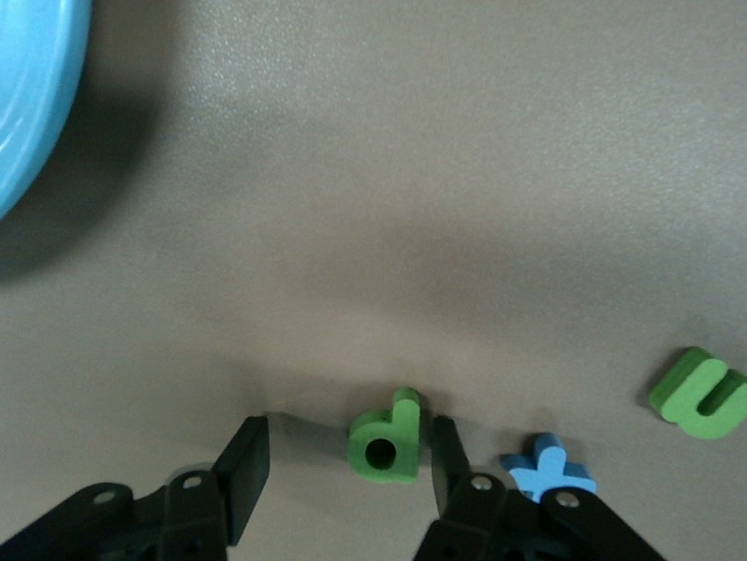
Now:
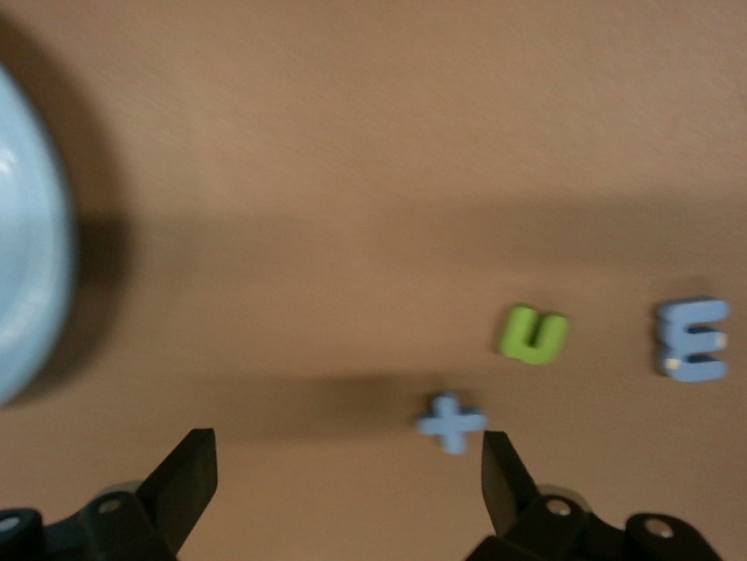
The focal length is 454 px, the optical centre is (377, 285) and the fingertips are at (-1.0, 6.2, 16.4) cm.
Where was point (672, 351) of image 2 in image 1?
out of view
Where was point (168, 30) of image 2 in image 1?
out of view
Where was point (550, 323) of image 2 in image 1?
[739, 390]
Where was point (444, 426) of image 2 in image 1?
[534, 480]
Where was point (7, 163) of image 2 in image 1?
out of view
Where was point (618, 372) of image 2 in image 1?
out of view
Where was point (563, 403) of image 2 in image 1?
[698, 493]
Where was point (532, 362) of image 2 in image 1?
[690, 433]
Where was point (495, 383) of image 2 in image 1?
[621, 444]
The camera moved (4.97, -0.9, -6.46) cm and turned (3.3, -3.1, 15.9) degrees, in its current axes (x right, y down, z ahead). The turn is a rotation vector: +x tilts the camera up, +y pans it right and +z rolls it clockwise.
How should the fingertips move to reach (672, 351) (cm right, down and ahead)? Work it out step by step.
Same point in image 1: out of view, so can't triangulate
Estimated depth ≈ 19.5 cm
Right of the camera ≈ 12.9 cm
Down from the camera ≈ 2.9 cm
Offset = (right, down, depth) - fingertips = (12.9, 2.9, 19.5) - (-1.0, 6.2, 16.4) = (13.9, -3.3, 3.1) cm
Between the fingers? no
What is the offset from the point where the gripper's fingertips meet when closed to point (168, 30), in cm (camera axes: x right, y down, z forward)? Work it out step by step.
Same point in image 1: out of view, so can't triangulate
Estimated depth ≈ 18.2 cm
Right of the camera = (x - centre x) · depth / focal length = (168 - 377) · 18.2 / 454 = -8.4 cm
Down from the camera = (y - centre y) · depth / focal length = (30 - 285) · 18.2 / 454 = -10.2 cm
Offset = (right, down, depth) - fingertips = (-8.4, -10.2, 18.2) - (-1.0, 6.2, 16.4) = (-7.4, -16.4, 1.8) cm
Between the fingers? no
